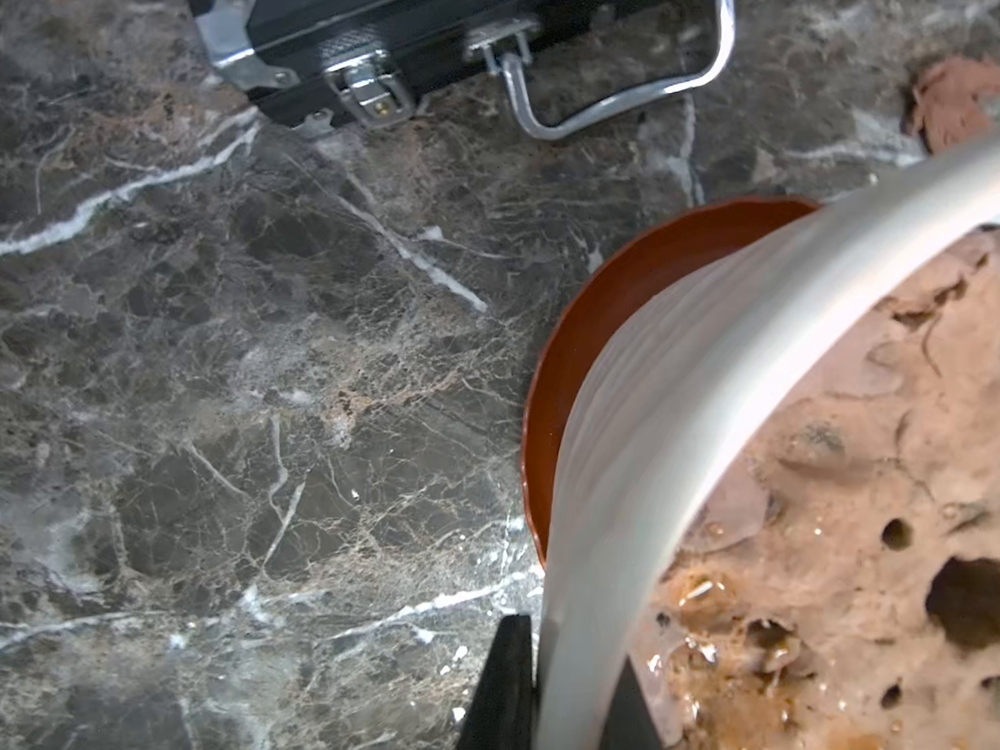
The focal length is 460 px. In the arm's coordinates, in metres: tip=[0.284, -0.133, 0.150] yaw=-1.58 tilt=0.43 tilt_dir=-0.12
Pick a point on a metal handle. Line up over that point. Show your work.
Metal handle: at (642, 94)
Where the gripper would land: (560, 634)
Error right in the picture ~ 0.044 m
Error up in the picture ~ 0.163 m
Picture right, in the arm's axes = (cos(yaw), sin(yaw)) = (cos(-1.58), sin(-1.58)) = (-0.009, -1.000)
Picture up, in the arm's axes = (-sin(yaw), cos(yaw)) = (1.000, -0.009)
Move = error right * picture right + error up * picture up = 0.044 * (-0.009, -1.000) + 0.163 * (1.000, -0.009) = (0.163, -0.045) m
New position = tip + move = (0.284, -0.133) + (0.163, -0.045) = (0.447, -0.178) m
Distance to move = sqrt(0.163**2 + (-0.045)**2) = 0.169 m
Lined up before the move (within 0.02 m)? 0.169 >= 0.02, so no
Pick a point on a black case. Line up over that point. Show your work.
Black case: at (385, 28)
Where the gripper would land: (560, 634)
Error right in the picture ~ -0.058 m
Error up in the picture ~ 0.163 m
Picture right, in the arm's axes = (cos(yaw), sin(yaw)) = (cos(-1.58), sin(-1.58)) = (-0.009, -1.000)
Picture up, in the arm's axes = (-sin(yaw), cos(yaw)) = (1.000, -0.009)
Move = error right * picture right + error up * picture up = -0.058 * (-0.009, -1.000) + 0.163 * (1.000, -0.009) = (0.164, 0.057) m
New position = tip + move = (0.284, -0.133) + (0.164, 0.057) = (0.448, -0.076) m
Distance to move = sqrt(0.164**2 + 0.057**2) = 0.174 m
Lined up before the move (within 0.02 m)? 0.174 >= 0.02, so no
